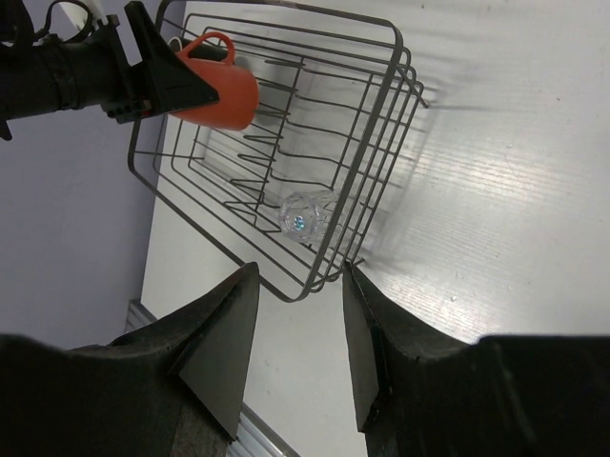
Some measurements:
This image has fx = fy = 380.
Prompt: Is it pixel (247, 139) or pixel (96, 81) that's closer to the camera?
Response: pixel (96, 81)

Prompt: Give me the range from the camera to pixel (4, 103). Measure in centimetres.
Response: approx. 30.1 cm

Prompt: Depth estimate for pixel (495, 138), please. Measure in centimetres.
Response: approx. 33.3 cm

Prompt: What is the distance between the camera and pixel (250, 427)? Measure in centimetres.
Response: approx. 54.4 cm

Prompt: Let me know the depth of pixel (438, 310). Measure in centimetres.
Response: approx. 36.5 cm

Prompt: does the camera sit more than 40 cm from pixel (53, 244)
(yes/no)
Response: yes

